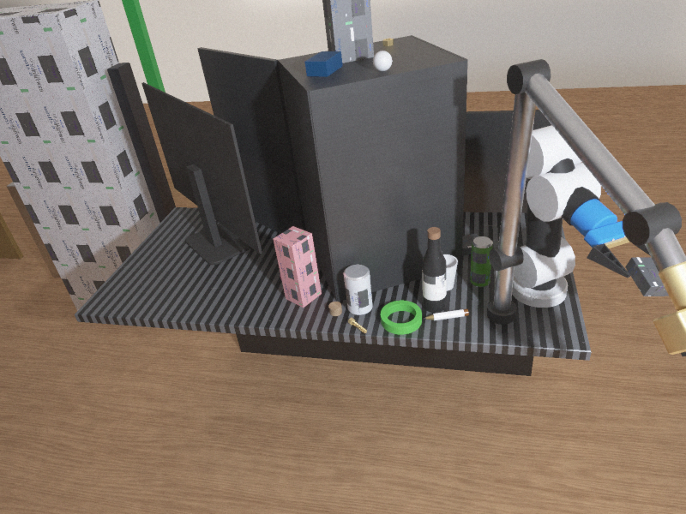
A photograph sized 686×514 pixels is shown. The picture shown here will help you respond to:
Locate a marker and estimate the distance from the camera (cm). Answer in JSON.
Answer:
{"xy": [448, 314], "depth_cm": 132.9}

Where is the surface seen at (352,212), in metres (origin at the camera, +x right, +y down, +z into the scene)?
(0.022, -0.109, 1.307)

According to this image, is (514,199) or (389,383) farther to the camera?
(389,383)

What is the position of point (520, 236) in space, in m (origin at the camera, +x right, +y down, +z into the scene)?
(0.538, -0.061, 1.609)

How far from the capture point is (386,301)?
142.2cm

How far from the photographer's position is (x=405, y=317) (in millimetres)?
1361

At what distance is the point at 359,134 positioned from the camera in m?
1.206

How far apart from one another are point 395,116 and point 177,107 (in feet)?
2.230

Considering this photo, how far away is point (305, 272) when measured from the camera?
1395mm

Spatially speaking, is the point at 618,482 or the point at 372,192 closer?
the point at 372,192

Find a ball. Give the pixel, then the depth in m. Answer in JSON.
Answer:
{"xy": [382, 61], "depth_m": 1.156}

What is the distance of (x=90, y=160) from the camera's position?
2.387 m

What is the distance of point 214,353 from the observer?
2692 mm

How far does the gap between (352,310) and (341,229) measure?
219 mm

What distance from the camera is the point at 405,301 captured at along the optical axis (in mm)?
1377

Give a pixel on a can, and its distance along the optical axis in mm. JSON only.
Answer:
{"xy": [358, 289], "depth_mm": 1334}

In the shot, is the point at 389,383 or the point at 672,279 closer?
the point at 672,279

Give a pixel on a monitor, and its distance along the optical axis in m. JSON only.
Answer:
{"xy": [207, 175], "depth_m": 1.560}

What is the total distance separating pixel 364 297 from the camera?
4.434 ft

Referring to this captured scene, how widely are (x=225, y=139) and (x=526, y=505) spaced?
5.270 feet

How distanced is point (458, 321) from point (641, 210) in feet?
2.010
